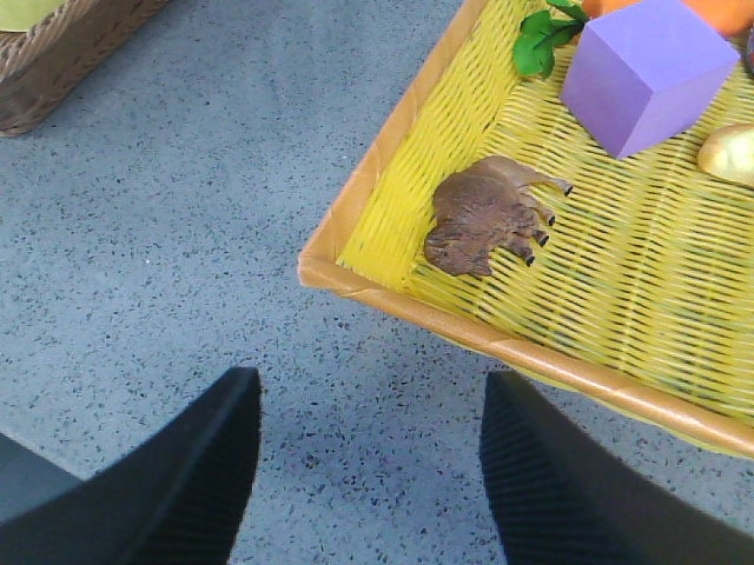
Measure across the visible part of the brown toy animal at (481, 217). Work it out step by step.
Physical span ≈ 6.2 cm
Opposite edges: (432, 197), (546, 243)
Apparent span = √((546 − 432)² + (243 − 197)²) = 123 px
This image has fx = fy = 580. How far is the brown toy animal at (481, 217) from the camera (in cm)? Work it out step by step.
Distance = focal length × physical span ÷ apparent span = 580 × 6.2 ÷ 123 = 29.2 cm
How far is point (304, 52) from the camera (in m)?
0.41
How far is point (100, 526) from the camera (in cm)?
6.2
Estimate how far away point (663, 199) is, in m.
0.33
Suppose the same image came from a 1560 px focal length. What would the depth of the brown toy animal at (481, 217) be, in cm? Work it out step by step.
Distance = focal length × physical span ÷ apparent span = 1560 × 6.2 ÷ 123 = 78.6 cm
